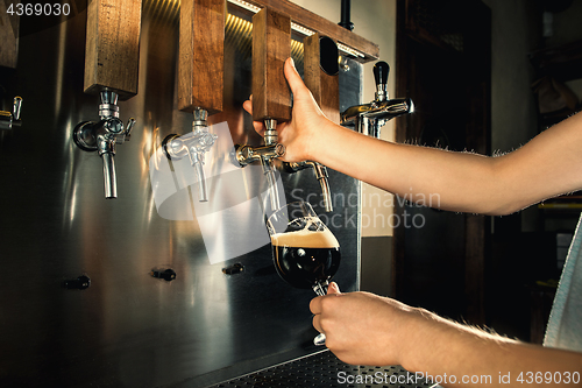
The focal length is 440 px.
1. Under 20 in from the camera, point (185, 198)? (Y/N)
N
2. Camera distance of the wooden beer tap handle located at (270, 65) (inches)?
25
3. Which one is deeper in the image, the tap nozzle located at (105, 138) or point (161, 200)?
point (161, 200)
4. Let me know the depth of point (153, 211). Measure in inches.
25
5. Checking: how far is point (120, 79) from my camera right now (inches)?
20
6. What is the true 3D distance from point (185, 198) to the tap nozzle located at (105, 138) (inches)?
7
